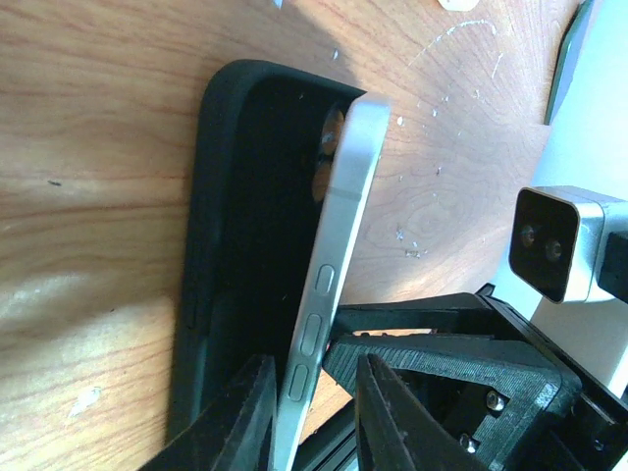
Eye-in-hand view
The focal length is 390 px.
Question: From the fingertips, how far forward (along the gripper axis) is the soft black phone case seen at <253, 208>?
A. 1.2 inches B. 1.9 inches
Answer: A.

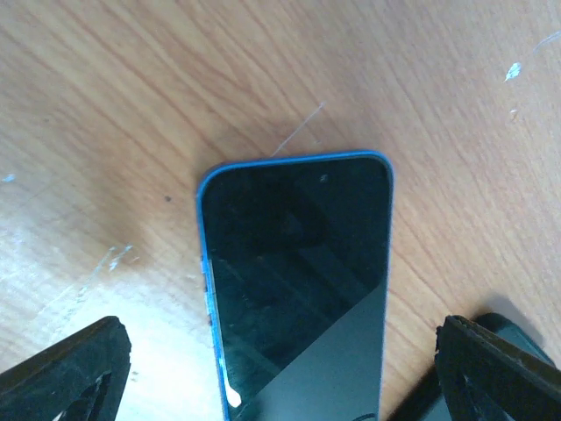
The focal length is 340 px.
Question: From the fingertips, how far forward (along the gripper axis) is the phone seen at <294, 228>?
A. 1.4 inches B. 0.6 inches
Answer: A.

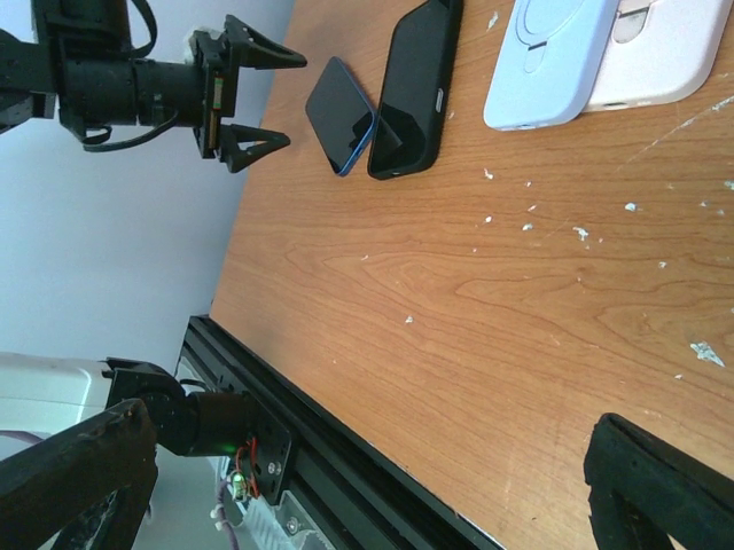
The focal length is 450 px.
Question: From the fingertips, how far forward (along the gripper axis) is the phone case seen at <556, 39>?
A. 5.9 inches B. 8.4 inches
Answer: B.

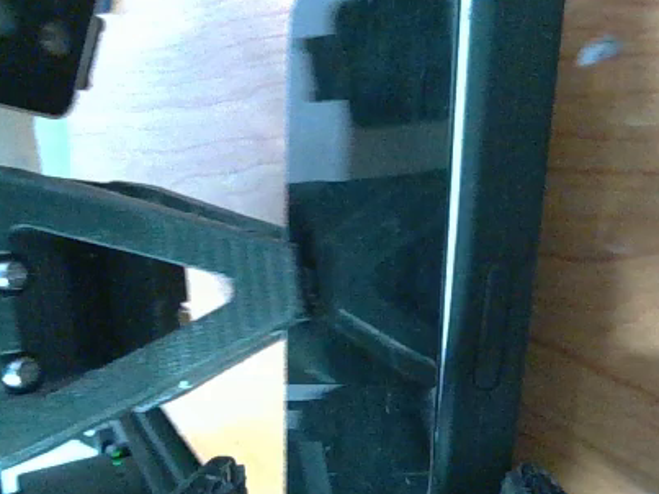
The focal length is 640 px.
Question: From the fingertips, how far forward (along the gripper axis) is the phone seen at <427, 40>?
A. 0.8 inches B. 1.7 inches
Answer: A.

